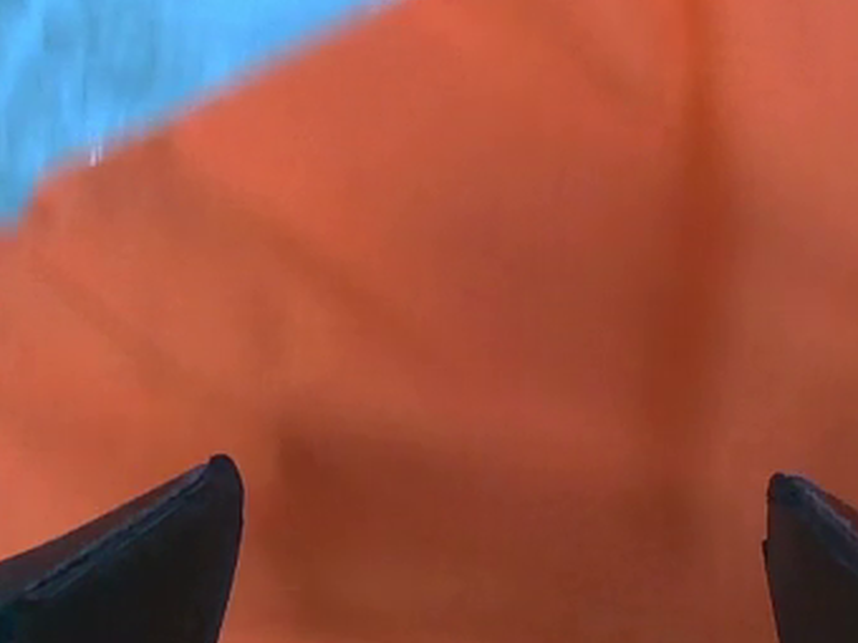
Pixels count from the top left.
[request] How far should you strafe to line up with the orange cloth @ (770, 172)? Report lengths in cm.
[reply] 4.7 centimetres to the right.
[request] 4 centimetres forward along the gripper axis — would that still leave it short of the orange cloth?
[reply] Yes.
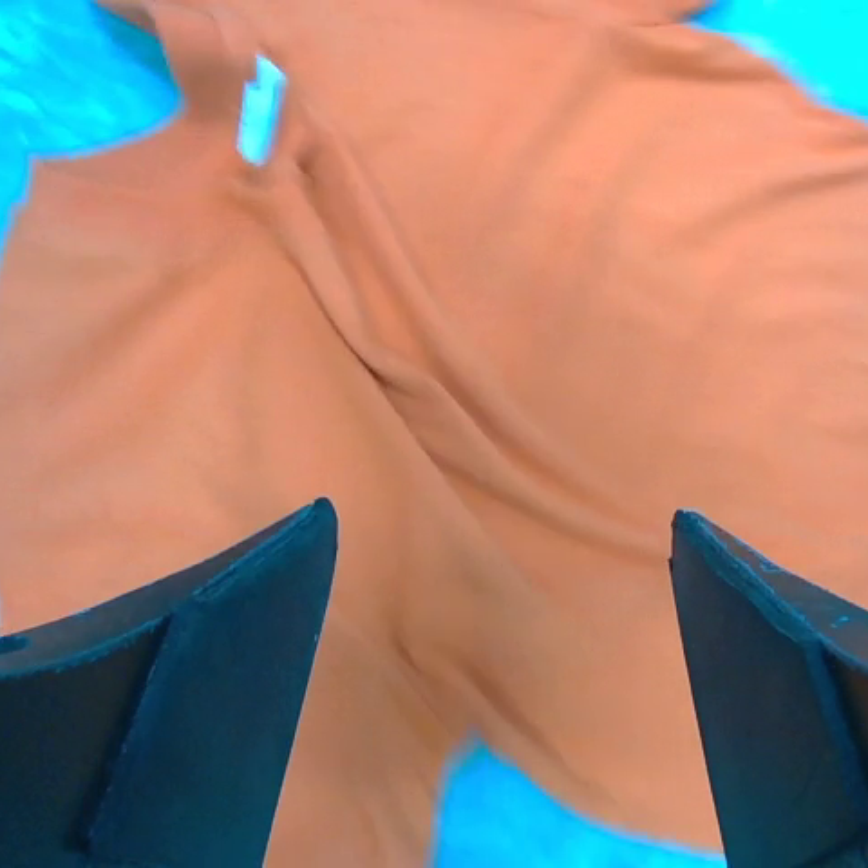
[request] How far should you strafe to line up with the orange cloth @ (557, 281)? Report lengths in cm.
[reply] 1.7 centimetres to the right.
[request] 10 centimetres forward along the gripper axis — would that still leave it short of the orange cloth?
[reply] Yes.
